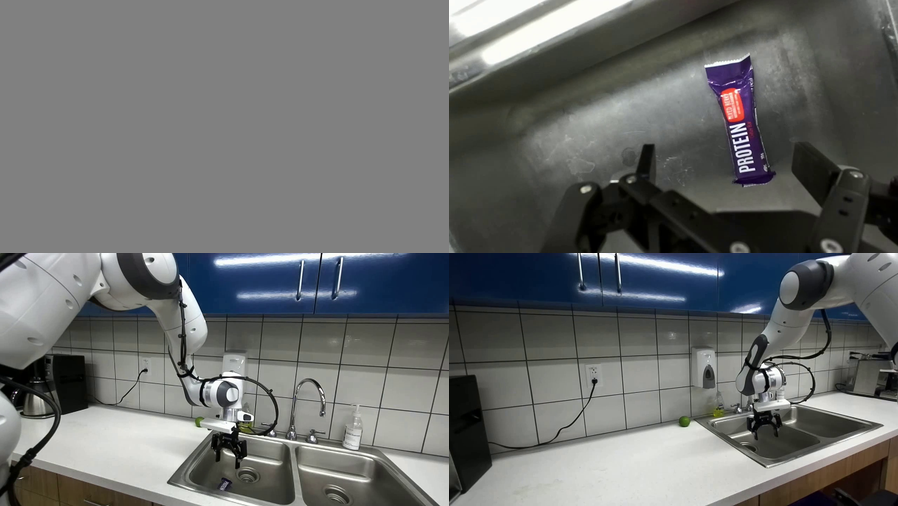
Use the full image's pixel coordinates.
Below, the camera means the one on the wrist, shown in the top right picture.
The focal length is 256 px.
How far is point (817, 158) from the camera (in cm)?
13.1
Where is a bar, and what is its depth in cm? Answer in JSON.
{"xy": [741, 137], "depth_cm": 27.7}
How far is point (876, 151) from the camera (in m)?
0.212
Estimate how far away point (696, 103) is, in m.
0.295
